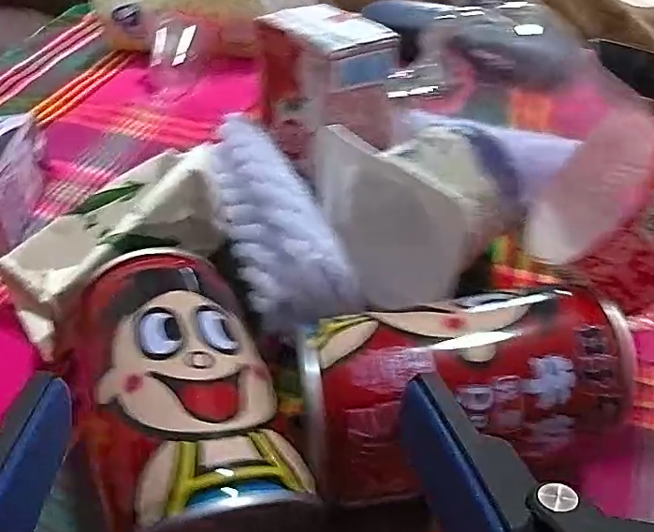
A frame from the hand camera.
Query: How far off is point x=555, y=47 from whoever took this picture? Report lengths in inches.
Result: I'd estimate 5.5 inches.
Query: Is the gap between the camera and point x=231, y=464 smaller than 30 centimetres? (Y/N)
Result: Y
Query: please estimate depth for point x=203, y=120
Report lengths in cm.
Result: It's 30.0 centimetres away.
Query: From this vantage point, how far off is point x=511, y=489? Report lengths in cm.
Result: 8.1 centimetres.
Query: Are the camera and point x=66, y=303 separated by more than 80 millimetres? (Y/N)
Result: Y
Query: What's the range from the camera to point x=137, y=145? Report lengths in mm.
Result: Roughly 285 millimetres from the viewpoint.
